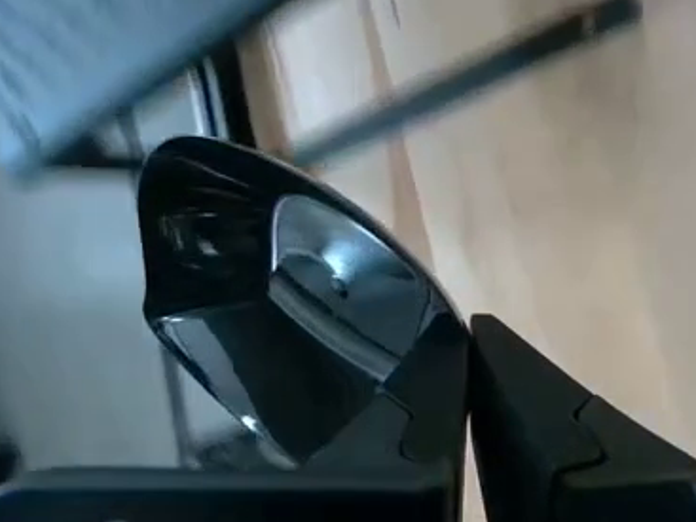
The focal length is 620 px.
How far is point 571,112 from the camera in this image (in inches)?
9.25

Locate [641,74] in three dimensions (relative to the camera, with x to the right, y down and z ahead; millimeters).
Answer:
(111, -70, 218)

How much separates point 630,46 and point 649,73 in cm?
1.3

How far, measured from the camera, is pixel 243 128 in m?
0.348

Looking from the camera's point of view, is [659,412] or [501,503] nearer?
[501,503]

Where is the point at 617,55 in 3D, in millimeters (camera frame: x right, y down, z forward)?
(104, -79, 223)

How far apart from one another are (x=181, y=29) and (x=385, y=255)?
9.3 centimetres

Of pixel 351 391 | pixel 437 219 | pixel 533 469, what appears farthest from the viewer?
pixel 437 219

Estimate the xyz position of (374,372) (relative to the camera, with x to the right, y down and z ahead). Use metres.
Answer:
(0.006, 0.024, 0.130)

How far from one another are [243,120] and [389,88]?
0.098m

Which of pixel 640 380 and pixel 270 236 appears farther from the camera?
pixel 640 380

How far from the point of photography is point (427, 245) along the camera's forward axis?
0.278 metres

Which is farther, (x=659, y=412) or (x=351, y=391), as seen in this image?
(x=659, y=412)

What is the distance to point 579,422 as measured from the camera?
66 millimetres

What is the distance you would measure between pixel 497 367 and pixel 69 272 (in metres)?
1.913

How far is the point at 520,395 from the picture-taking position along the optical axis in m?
0.075

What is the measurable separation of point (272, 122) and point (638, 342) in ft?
0.709

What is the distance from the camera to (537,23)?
24.2 cm

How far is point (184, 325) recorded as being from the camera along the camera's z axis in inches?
6.14

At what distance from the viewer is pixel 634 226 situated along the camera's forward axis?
0.221 metres

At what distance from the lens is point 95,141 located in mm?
220

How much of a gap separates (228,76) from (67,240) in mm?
1644

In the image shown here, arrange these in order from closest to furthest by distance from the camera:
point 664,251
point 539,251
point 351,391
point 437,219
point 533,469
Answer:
point 533,469
point 351,391
point 664,251
point 539,251
point 437,219
